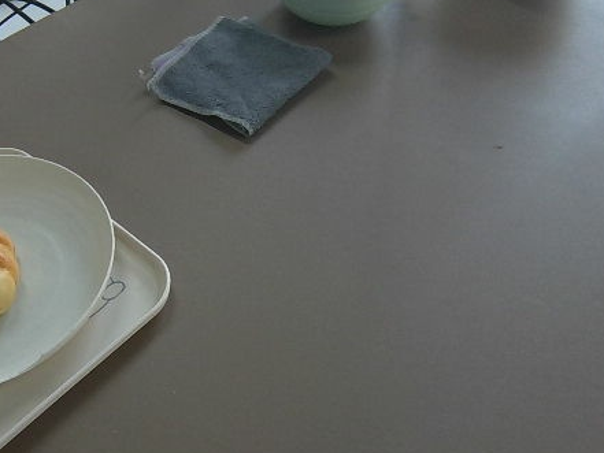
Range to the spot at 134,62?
It's about 60.4 cm away.
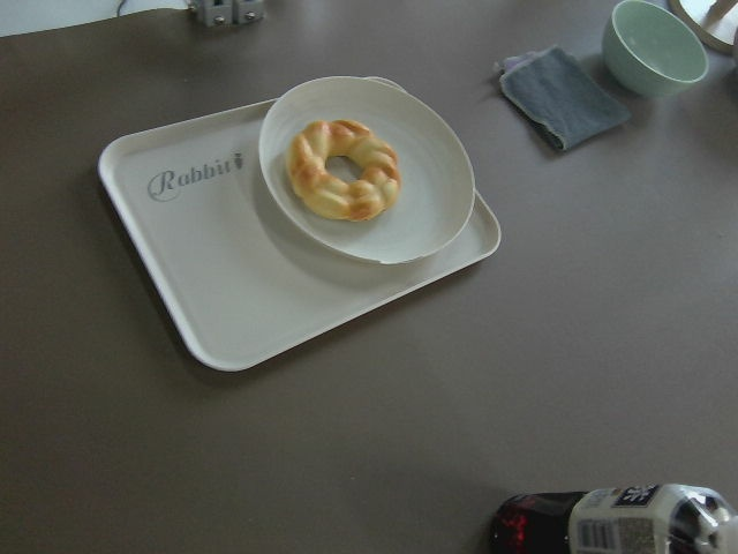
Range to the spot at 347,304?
It's about 44.3 cm away.
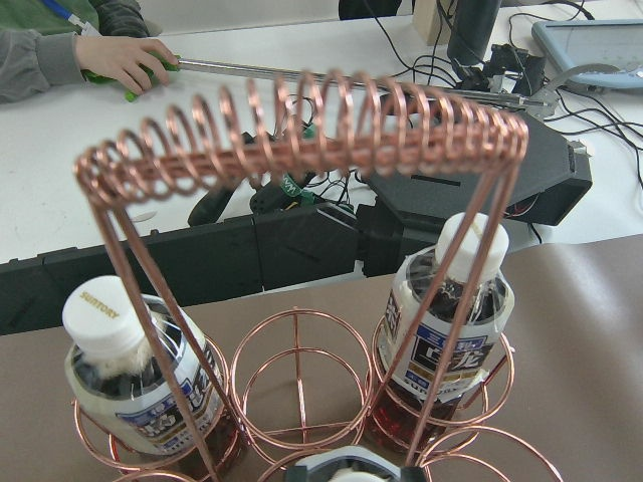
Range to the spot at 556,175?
It's about 51.1 cm away.
